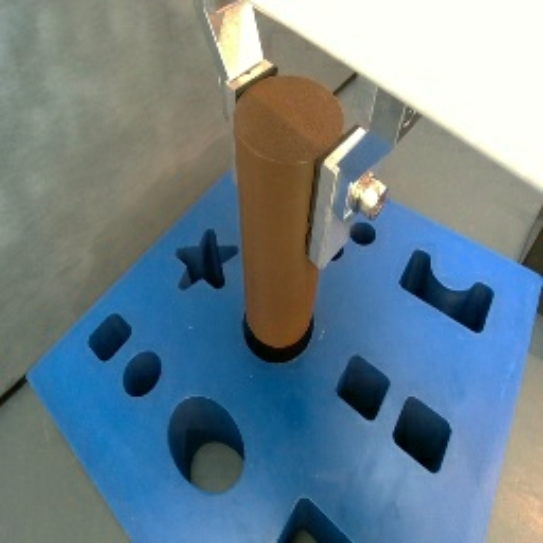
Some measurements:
Tell me if the peg is farther away than the spot at (508, 253).
=> No
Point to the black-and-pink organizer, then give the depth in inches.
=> Can't see any black-and-pink organizer
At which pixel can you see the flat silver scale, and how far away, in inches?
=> Flat silver scale not visible
Distance from camera: which is greater, the spot at (181, 431) or the star?
=> star
Find the board and give the pixel.
=> (499, 372)
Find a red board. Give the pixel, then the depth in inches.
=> Not in this picture
